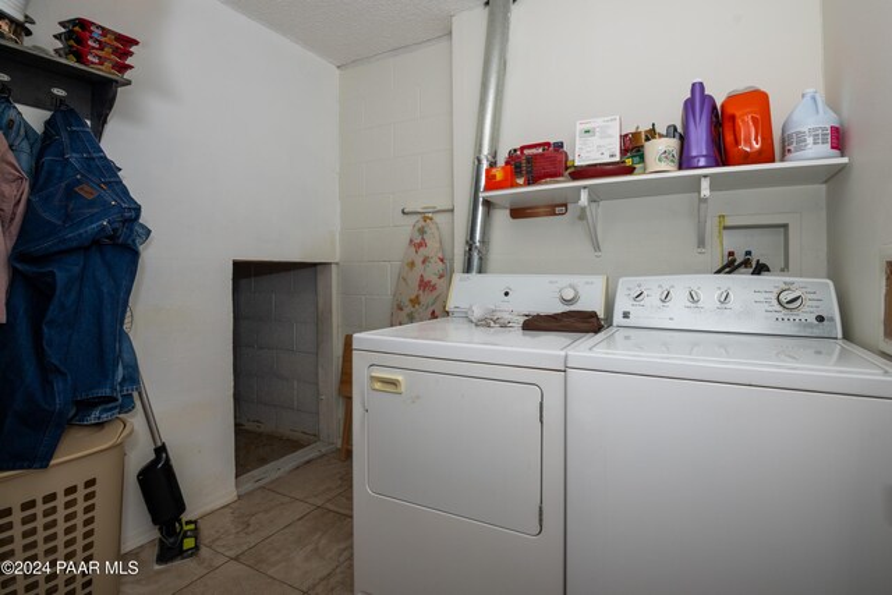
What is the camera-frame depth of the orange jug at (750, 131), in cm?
142.4
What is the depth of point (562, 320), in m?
1.480
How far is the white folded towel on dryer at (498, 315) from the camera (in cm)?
169.3
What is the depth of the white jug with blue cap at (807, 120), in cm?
130.9
